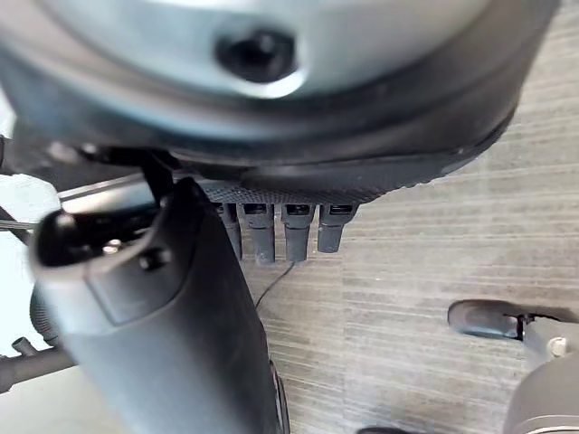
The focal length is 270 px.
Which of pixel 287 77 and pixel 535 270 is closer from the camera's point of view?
pixel 287 77

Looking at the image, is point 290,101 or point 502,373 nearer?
point 290,101

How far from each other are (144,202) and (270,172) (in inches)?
1.21

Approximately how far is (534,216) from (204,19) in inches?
26.87

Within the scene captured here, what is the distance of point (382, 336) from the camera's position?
68.5 centimetres

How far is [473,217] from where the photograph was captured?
56.8 cm

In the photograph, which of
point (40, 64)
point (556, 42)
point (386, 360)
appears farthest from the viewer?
point (386, 360)

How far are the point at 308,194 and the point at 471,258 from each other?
625 millimetres

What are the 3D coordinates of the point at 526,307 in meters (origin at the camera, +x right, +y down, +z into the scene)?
(0.472, 0.161, 0.537)

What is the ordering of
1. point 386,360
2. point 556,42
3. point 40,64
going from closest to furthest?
1. point 40,64
2. point 556,42
3. point 386,360

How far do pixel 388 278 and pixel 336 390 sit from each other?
1.229 feet

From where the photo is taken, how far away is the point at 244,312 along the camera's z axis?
7.1 cm

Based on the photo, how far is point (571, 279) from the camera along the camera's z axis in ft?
1.635

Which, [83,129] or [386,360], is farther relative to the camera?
[386,360]

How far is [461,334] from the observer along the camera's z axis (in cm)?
58.1

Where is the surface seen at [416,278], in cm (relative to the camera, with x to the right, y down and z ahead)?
(29.7, 12.1, 63.1)

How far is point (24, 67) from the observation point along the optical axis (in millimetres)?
45

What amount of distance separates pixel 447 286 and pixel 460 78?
65.5cm

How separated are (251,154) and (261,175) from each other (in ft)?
0.039

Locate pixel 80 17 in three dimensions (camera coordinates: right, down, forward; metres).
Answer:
(-0.032, -0.032, 0.041)

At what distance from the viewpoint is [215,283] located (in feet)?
0.201

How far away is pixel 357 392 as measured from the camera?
739mm

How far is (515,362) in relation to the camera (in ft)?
1.799
